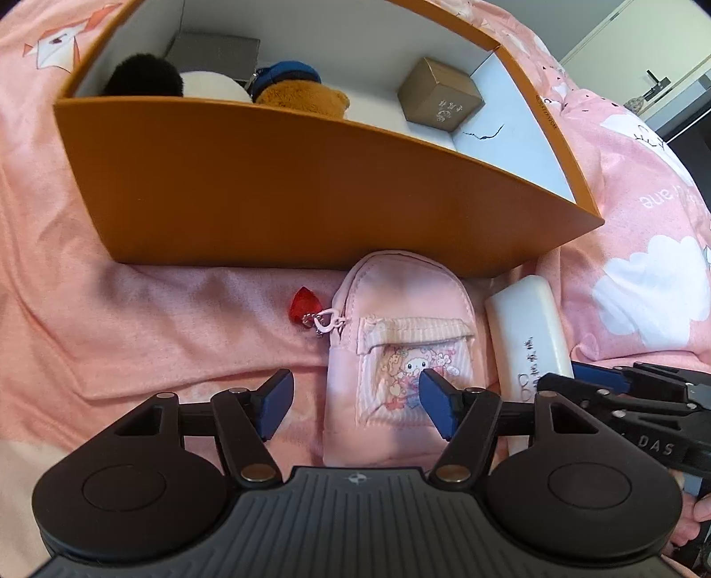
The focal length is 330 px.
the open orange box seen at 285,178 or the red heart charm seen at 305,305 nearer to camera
It looks like the open orange box is nearer.

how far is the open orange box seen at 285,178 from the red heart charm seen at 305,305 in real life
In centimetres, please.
About 8.0 centimetres apart.

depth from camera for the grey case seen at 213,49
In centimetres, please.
18.2 centimetres from the camera.

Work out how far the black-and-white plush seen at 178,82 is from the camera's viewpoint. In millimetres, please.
It's roughly 98 millimetres from the lens.

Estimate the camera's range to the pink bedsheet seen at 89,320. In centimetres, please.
Close to 12.4 centimetres.

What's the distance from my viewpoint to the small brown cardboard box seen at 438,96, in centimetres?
Maybe 26.1 centimetres.

